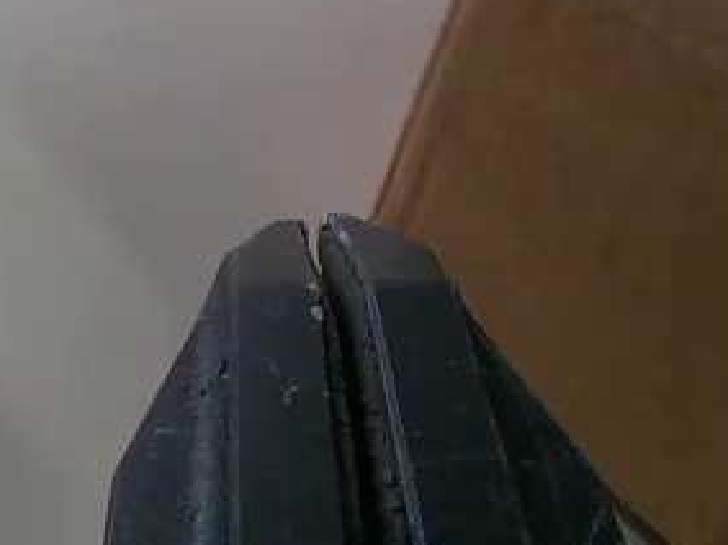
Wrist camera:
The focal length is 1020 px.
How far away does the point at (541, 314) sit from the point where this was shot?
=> Around 0.131 metres
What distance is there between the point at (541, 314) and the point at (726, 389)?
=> Around 0.023 metres
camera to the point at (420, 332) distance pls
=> Around 0.073 metres
